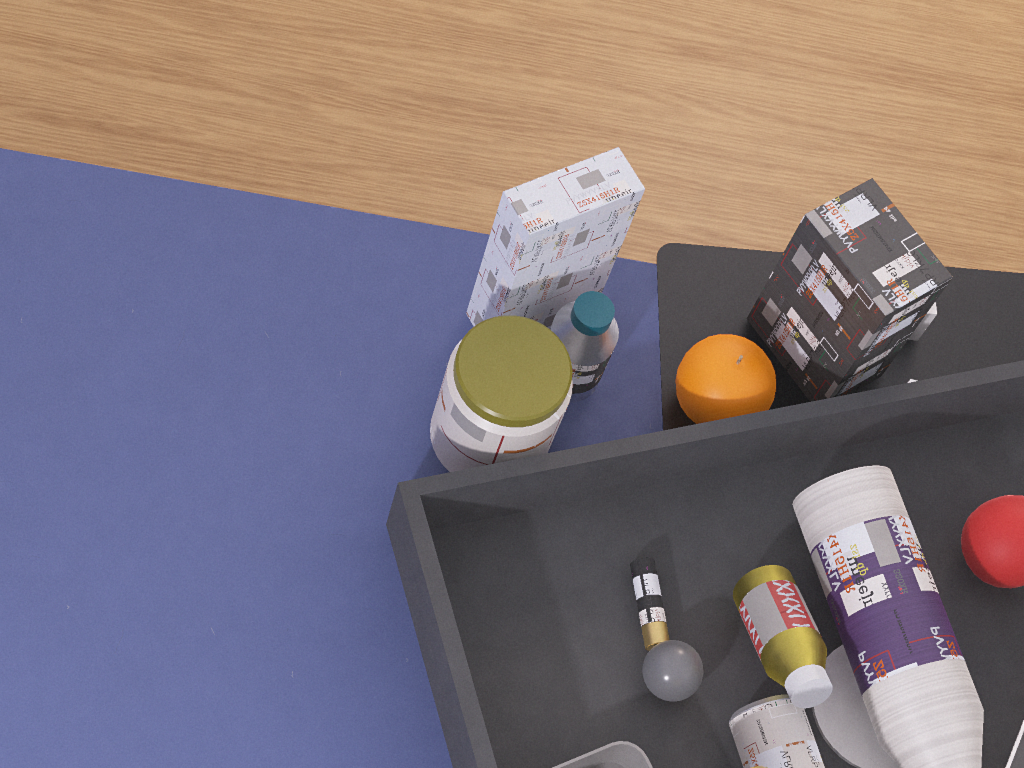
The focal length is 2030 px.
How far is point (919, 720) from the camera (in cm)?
138.7
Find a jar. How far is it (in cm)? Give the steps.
Position in the image: (501, 394)
Edge pixels: (484, 465), (527, 318)
Size in pixels = √((527 - 484)² + (465 - 318)²) = 153 px
Real size ≈ 11.0 cm
Distance = focal length × real size / size in pixels = 2030 × 11.0 / 153 = 145.9 cm
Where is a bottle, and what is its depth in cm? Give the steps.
Position in the image: (784, 634)
Edge pixels: (754, 569), (817, 704)
Size in pixels = √((817 - 754)² + (704 - 569)²) = 149 px
Real size ≈ 10.8 cm
Distance = focal length × real size / size in pixels = 2030 × 10.8 / 149 = 147.1 cm
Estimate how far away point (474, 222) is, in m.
2.35
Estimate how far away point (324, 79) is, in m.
2.40
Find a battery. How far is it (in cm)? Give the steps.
Position in the image: (649, 602)
Edge pixels: (641, 558), (657, 643)
Size in pixels = √((657 - 641)² + (643 - 558)²) = 86 px
Real size ≈ 6.4 cm
Distance = focal length × real size / size in pixels = 2030 × 6.4 / 86 = 151.1 cm
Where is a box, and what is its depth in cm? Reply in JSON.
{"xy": [847, 293], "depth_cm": 146.0}
